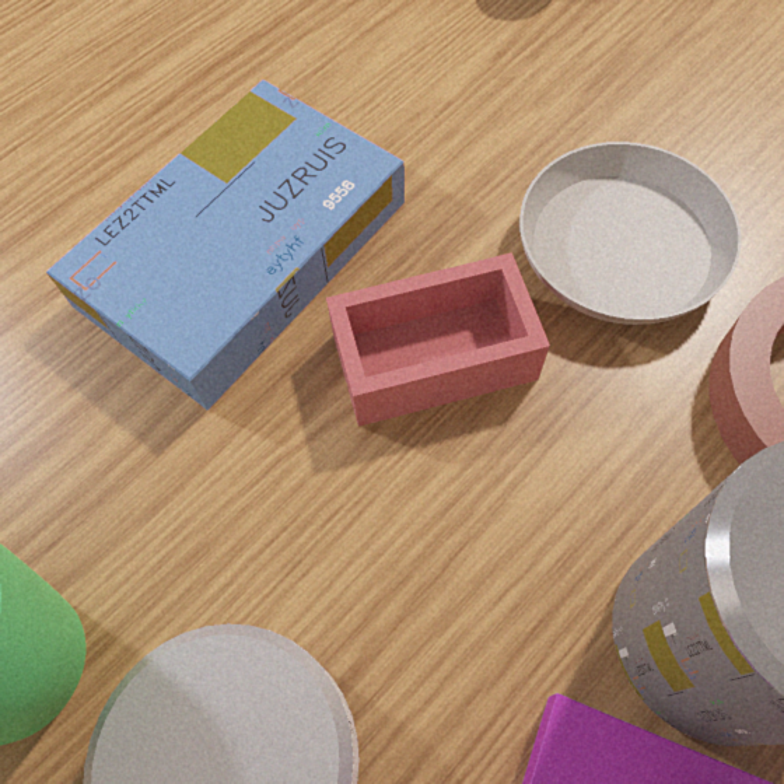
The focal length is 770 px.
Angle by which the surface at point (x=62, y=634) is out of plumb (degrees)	7
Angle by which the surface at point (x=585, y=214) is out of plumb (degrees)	90
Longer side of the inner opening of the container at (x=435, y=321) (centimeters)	6.7
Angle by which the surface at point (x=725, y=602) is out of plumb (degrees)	44
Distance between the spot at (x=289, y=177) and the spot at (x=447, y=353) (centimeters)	10.6
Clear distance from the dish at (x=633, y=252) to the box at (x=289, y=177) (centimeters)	5.6
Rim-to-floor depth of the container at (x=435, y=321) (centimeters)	2.4
